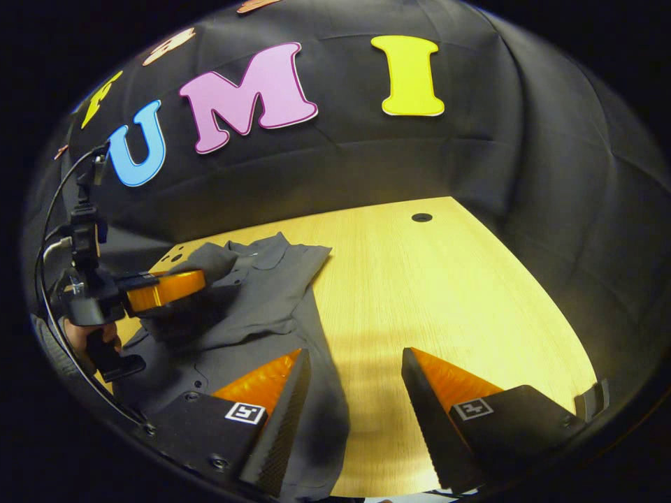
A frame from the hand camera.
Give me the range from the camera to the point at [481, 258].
331 mm.
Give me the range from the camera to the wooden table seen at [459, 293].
282 mm.
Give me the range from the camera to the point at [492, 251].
337 mm.
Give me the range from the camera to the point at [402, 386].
190 mm.
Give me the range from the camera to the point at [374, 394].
190 mm.
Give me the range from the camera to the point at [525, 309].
211 mm.
